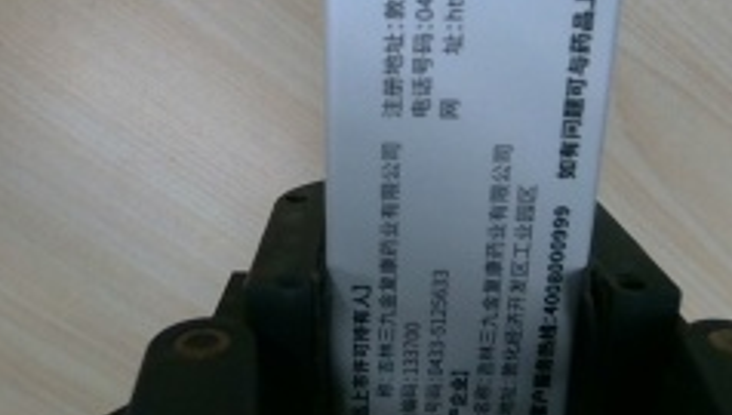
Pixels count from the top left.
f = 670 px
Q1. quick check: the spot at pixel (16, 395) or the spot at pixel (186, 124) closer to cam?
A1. The spot at pixel (186, 124)

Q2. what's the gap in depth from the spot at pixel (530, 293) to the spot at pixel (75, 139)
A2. 13.2 cm

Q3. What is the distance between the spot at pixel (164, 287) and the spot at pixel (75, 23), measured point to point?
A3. 9.1 cm

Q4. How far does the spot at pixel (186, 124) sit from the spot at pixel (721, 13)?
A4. 17.2 cm

